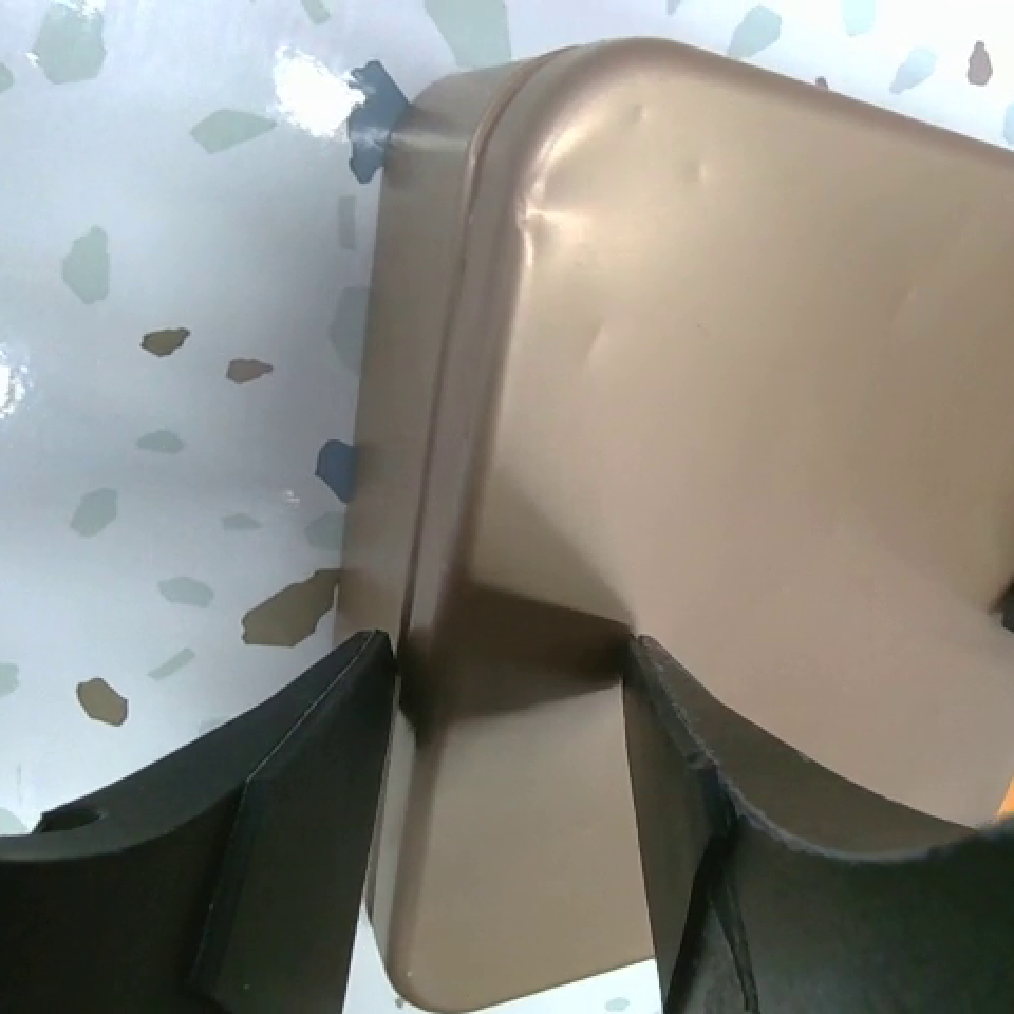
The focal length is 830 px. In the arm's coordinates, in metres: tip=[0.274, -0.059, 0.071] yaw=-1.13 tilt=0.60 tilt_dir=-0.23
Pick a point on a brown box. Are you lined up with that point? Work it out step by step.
Brown box: pixel (770, 423)
Spot straight below the gripper: (504, 649)
Gap right in the image ≈ 0.047 m
Gap up in the image ≈ 0.040 m
Image right, in the arm's axes = (cos(yaw), sin(yaw)) = (cos(-1.13), sin(-1.13)) = (0.427, -0.904)
Image up, in the arm's axes = (-sin(yaw), cos(yaw)) = (0.904, 0.427)
Move = gap right × image right + gap up × image up = 0.047 × (0.427, -0.904) + 0.040 × (0.904, 0.427) = (0.056, -0.025) m
New position = tip + move = (0.274, -0.059) + (0.056, -0.025) = (0.330, -0.084) m
Distance to move = √(0.056² + (-0.025)²) = 0.061 m
Lined up (within 0.02 m)? 0.061 ≥ 0.02, so no
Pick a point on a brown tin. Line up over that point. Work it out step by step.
Brown tin: pixel (812, 381)
Spot straight below the gripper: (504, 649)
Gap right in the image ≈ 0.055 m
Gap up in the image ≈ 0.046 m
Image right, in the arm's axes = (cos(yaw), sin(yaw)) = (cos(-1.13), sin(-1.13)) = (0.427, -0.904)
Image up, in the arm's axes = (-sin(yaw), cos(yaw)) = (0.904, 0.427)
Move = gap right × image right + gap up × image up = 0.055 × (0.427, -0.904) + 0.046 × (0.904, 0.427) = (0.065, -0.030) m
New position = tip + move = (0.274, -0.059) + (0.065, -0.030) = (0.339, -0.089) m
Distance to move = √(0.065² + (-0.030)²) = 0.072 m
Lined up before the move (within 0.02 m)? 0.072 ≥ 0.02, so no
